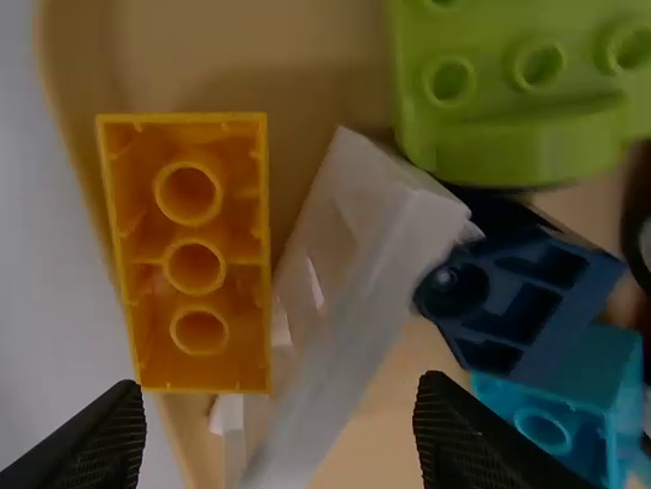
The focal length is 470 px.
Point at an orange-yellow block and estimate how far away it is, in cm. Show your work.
Location: (183, 175)
Edges: (114, 255), (268, 251)
Apparent span = sqrt((268 - 114)**2 + (255 - 251)**2) = 154 px
True span ~ 3.3 cm
Distance = focal length * true span / apparent span = 470 * 3.3 / 154 = 10.1 cm
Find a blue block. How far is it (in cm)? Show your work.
Location: (512, 300)
Edges: (458, 361), (562, 234)
Apparent span = sqrt((562 - 458)**2 + (361 - 234)**2) = 164 px
True span ~ 3.4 cm
Distance = focal length * true span / apparent span = 470 * 3.4 / 164 = 9.7 cm
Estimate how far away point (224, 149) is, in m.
0.101
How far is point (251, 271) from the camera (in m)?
0.110
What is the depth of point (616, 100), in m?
0.086
